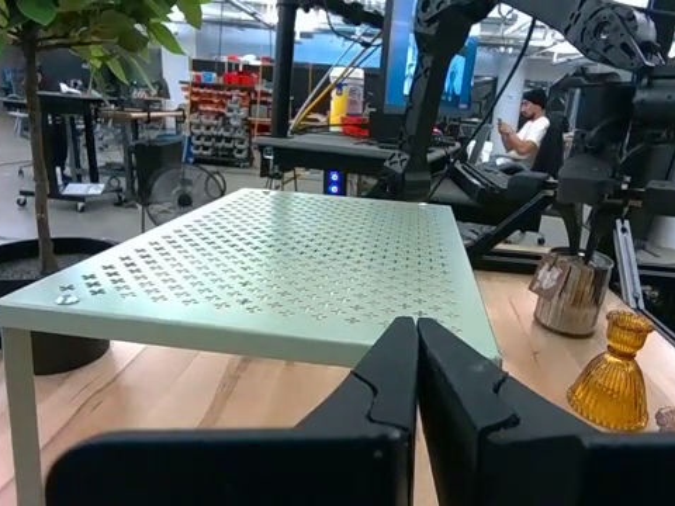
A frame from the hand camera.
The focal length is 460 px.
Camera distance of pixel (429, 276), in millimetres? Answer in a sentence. The distance from the camera to pixel (429, 276) is 242 mm.
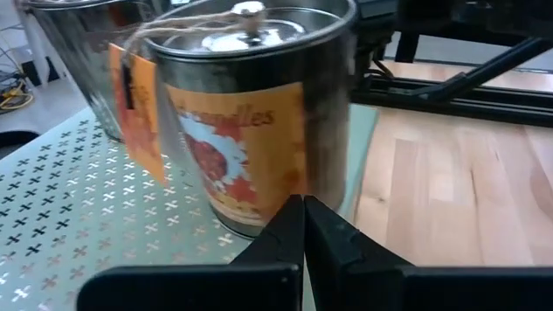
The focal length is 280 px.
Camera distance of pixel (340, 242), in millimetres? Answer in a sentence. The distance from the camera to pixel (340, 242) is 69 mm.
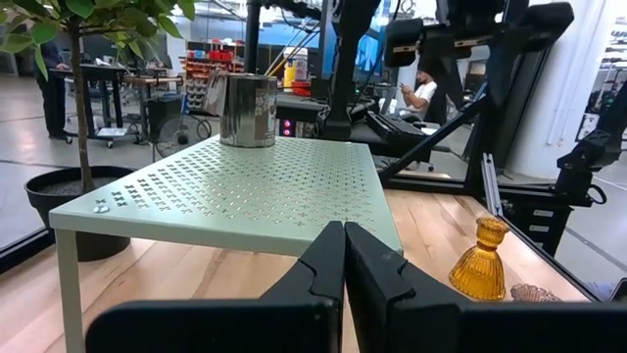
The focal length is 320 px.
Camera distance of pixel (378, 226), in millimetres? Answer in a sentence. The distance from the camera to pixel (378, 226) is 203 mm.
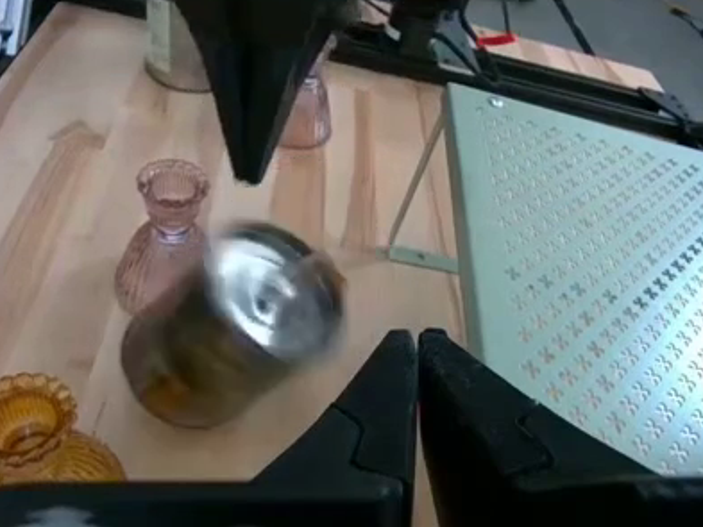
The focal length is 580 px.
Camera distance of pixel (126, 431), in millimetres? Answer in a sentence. The distance from the camera to pixel (126, 431) is 317 mm.
